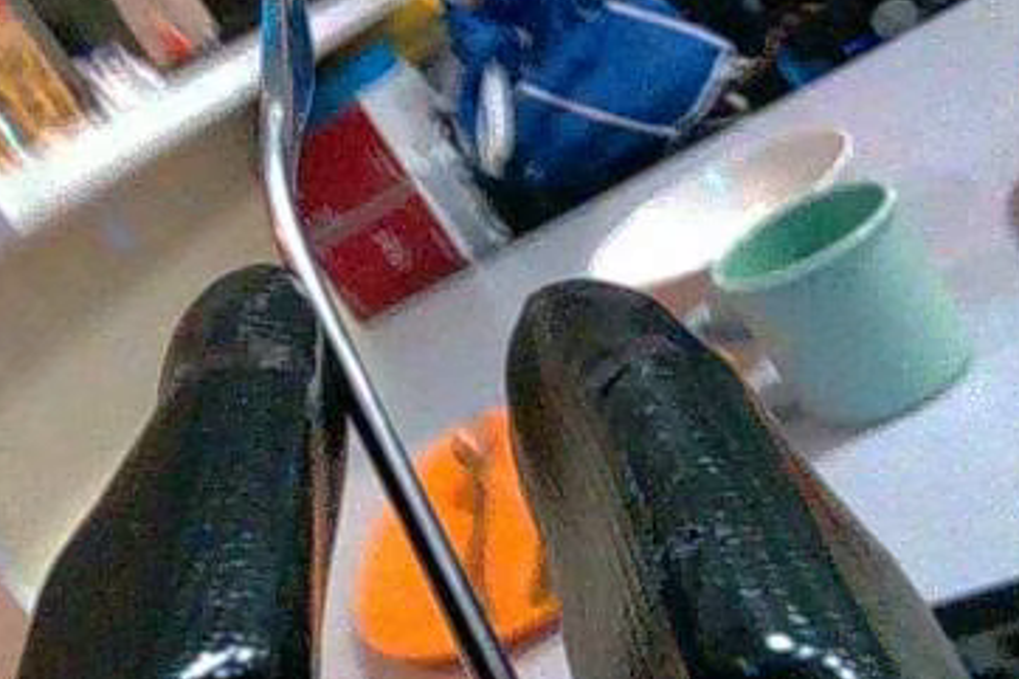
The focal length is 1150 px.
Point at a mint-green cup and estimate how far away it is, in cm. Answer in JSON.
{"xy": [834, 283], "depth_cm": 45.0}
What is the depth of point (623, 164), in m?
1.135
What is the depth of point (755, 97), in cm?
112.6
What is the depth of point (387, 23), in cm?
126.6
